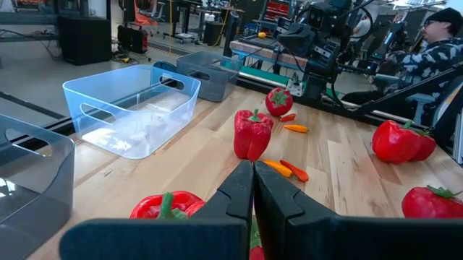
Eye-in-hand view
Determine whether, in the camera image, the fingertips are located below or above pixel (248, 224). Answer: above
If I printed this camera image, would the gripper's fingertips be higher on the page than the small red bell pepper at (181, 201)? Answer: yes
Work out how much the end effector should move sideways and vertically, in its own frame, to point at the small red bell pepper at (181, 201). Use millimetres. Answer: 55 to the left, then 70 down
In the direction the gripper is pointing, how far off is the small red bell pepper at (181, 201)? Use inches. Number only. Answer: 2.8
